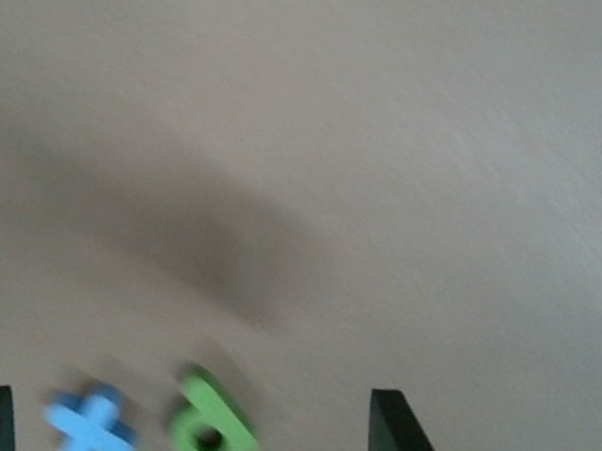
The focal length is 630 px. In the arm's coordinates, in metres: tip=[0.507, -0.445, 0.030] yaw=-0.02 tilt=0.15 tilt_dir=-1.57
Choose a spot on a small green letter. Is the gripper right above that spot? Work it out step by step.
Small green letter: pixel (213, 437)
Going straight down, the gripper lands at: (198, 354)
Gap right in the image ≈ 0.005 m
Gap up in the image ≈ -0.029 m
Image right, in the arm's axes = (cos(yaw), sin(yaw)) = (cos(-0.02), sin(-0.02)) = (1.000, -0.020)
Image up, in the arm's axes = (-sin(yaw), cos(yaw)) = (0.020, 1.000)
Move = gap right × image right + gap up × image up = 0.005 × (1.000, -0.020) + (-0.029) × (0.020, 1.000) = (0.004, -0.029) m
Target = tip + move = (0.507, -0.445) + (0.004, -0.029) = (0.511, -0.474) m
Distance to move = √(0.004² + (-0.029)²) = 0.029 m
Lined up (within 0.02 m)? 0.029 ≥ 0.02, so no
